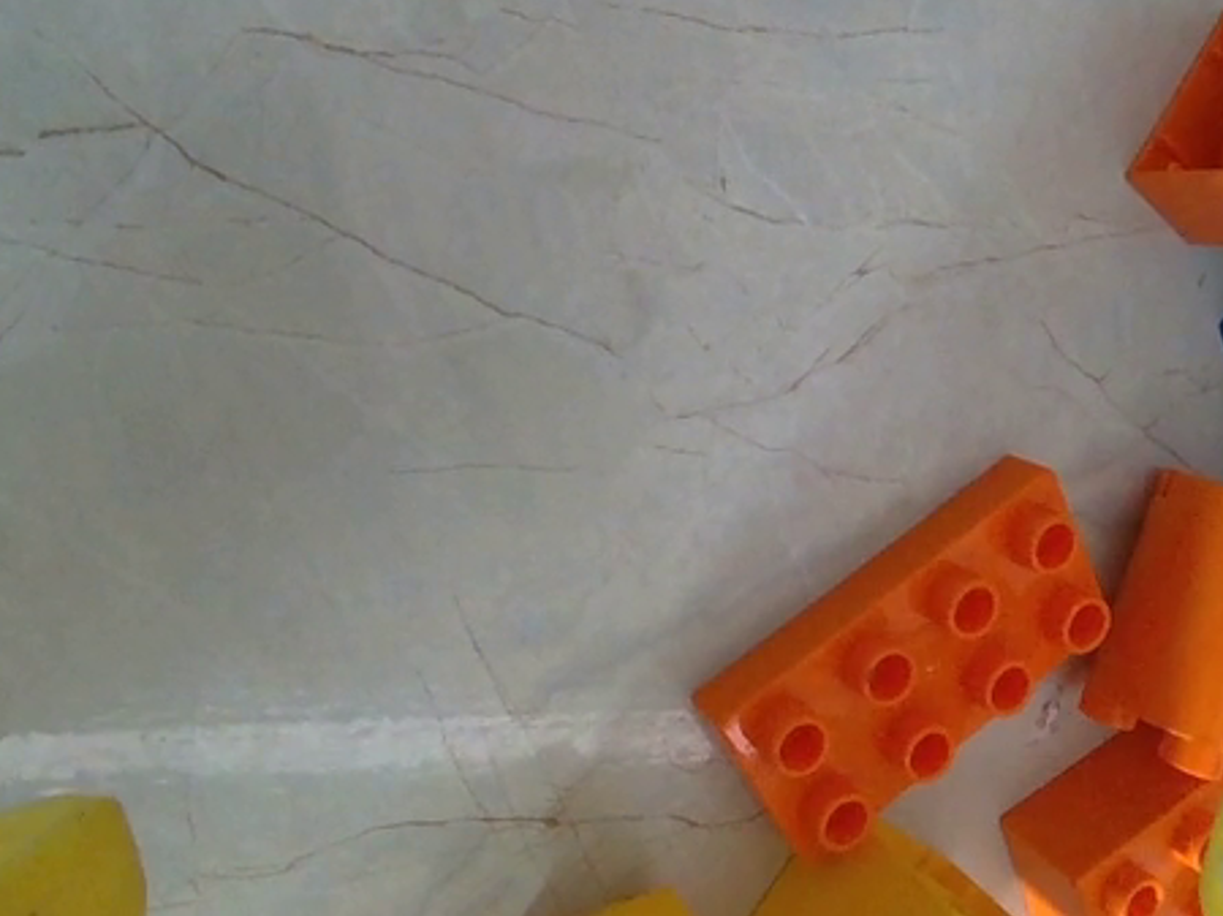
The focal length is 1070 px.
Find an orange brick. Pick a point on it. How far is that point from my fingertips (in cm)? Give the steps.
Where the fingertips would meet: pixel (670, 850), depth: about 9.3 cm
Orange brick: pixel (854, 702), depth: about 15.5 cm
Ahead = object depth - fingertip depth = 15.5 - 9.3 = 6.2 cm
Right of the fingertips: about 2.7 cm
Down from the fingertips: about 0.2 cm
Straight-line distance = sqrt(ahead^2 + right^2 + down^2) = sqrt(6.2^2 + 2.7^2 + 0.2^2) = 6.8 cm
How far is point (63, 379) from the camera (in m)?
0.115
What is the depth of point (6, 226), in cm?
11.0
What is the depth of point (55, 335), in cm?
11.4
